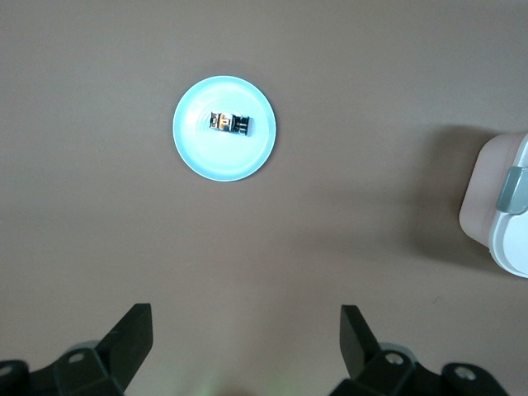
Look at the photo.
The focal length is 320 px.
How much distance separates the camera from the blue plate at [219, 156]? Approximately 59.4 centimeters.
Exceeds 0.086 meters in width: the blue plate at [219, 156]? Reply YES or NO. YES
